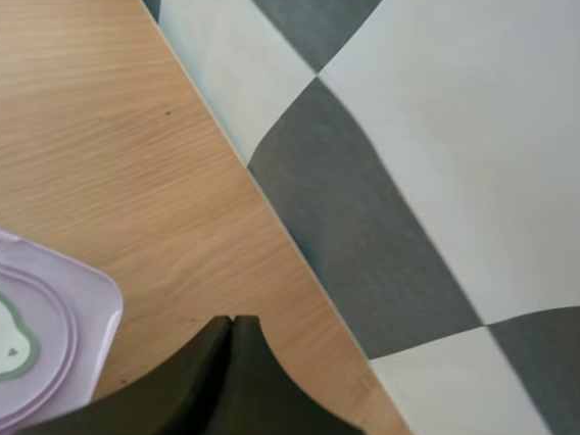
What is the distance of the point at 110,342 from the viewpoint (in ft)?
0.625

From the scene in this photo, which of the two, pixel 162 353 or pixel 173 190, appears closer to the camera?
pixel 162 353

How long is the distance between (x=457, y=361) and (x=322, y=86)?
161mm

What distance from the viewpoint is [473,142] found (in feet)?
0.516

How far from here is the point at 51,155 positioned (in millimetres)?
218

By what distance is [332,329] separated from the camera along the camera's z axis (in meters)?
0.249

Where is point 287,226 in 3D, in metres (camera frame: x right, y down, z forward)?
(-0.002, 0.006, 0.265)

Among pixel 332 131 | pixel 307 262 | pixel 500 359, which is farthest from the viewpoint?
pixel 307 262

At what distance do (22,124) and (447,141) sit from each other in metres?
0.224

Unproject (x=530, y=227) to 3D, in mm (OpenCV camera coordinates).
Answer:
(90, 4, 149)

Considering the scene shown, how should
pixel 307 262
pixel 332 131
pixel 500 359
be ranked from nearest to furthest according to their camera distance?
pixel 500 359 < pixel 332 131 < pixel 307 262

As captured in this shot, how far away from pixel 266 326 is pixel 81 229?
115 mm

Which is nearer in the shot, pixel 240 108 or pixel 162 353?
pixel 162 353

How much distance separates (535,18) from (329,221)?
0.470 ft

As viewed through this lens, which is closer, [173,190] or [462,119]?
[462,119]

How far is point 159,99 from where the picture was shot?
26.6 cm

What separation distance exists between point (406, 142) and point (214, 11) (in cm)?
14.9

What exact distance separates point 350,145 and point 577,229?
0.110 m

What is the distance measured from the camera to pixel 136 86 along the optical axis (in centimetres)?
26.2

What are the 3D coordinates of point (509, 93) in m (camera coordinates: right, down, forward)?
(0.076, -0.043, 0.138)

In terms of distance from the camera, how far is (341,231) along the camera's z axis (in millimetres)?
236

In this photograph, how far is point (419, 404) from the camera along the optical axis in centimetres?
23.3

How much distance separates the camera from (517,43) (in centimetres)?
13.0
